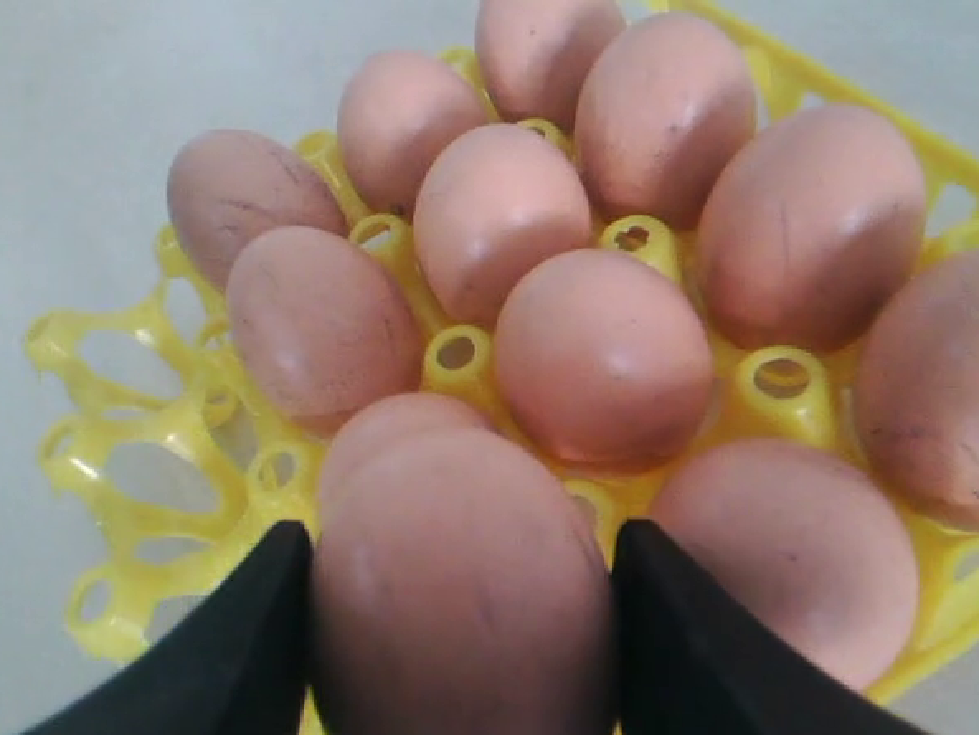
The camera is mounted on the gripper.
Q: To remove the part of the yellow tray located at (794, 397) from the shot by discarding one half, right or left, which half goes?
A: right
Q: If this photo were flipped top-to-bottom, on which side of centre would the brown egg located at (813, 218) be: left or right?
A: right
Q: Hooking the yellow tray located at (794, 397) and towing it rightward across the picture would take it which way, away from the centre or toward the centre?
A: away from the centre
